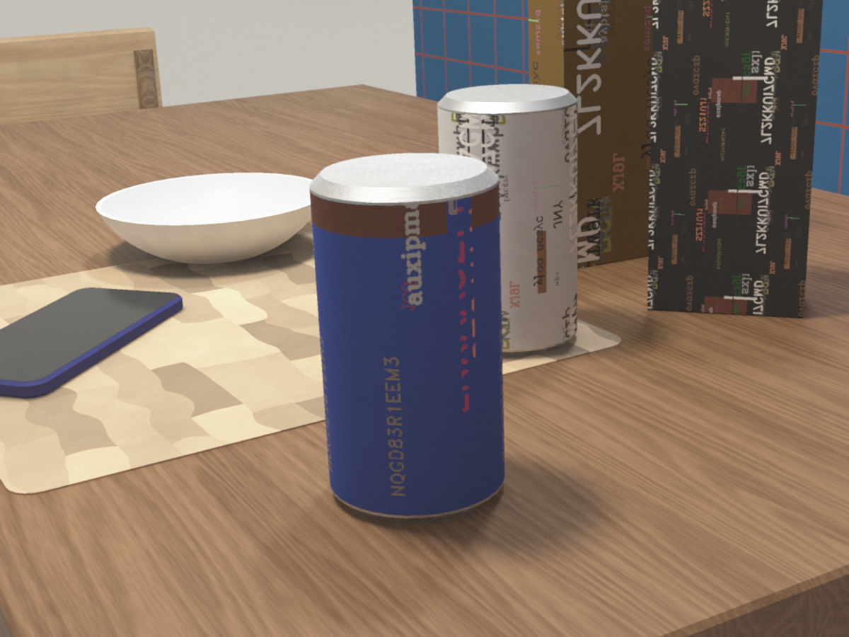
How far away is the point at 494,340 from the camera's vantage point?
0.437m

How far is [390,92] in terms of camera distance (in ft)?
4.792

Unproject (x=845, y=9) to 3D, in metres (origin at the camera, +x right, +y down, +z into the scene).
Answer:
(0.324, -0.238, 0.959)

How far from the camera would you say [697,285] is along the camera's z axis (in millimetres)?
647

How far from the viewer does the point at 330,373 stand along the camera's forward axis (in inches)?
17.30

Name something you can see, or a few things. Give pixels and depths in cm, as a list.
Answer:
- phone [76, 336]: 62.7 cm
- bowl [209, 207]: 85.6 cm

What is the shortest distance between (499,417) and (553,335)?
0.154 metres

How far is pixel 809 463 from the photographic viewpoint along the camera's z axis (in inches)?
18.81

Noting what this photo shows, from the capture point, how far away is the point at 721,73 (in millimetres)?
611

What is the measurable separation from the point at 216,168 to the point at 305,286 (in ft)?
1.239

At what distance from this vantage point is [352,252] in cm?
41.3

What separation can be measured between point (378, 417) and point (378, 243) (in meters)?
0.062

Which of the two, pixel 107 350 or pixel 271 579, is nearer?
pixel 271 579

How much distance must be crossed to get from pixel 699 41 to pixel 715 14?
0.015m

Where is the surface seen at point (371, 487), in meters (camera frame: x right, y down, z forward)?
(-0.019, 0.060, 0.439)

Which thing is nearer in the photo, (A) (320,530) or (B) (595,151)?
(A) (320,530)

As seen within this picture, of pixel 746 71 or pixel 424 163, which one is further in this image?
pixel 746 71

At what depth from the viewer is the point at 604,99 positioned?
0.713m
